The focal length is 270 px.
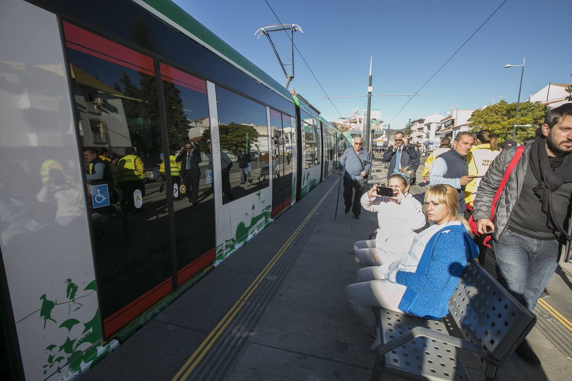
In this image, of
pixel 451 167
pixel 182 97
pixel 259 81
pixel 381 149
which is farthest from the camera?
pixel 381 149

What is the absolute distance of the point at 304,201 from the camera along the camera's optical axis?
353 inches

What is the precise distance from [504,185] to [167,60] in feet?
11.2

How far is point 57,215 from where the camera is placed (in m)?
1.71

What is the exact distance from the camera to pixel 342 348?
2492 mm

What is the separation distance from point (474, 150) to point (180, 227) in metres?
4.16

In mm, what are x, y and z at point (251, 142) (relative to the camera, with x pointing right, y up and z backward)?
(-587, 800, -4477)

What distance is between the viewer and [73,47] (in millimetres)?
1790

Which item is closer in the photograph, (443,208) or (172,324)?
(443,208)

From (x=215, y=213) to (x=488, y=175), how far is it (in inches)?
122

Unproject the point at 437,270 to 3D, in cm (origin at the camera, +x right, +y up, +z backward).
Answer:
(110, -58, -194)

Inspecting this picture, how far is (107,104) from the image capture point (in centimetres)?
206

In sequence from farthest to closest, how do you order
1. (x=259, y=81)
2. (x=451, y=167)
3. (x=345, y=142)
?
(x=345, y=142)
(x=259, y=81)
(x=451, y=167)

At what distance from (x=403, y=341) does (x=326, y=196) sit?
8493mm

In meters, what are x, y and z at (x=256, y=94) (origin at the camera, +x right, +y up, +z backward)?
(-0.52, 1.72, -4.79)

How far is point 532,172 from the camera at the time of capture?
7.14ft

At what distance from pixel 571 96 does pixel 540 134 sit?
3198cm

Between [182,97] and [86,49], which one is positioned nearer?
[86,49]

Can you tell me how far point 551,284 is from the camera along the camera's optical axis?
12.0 feet

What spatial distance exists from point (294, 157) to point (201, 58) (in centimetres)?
460

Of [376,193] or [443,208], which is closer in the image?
[443,208]

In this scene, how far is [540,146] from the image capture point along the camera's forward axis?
2.17 meters

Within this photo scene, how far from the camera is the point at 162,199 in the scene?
8.61ft
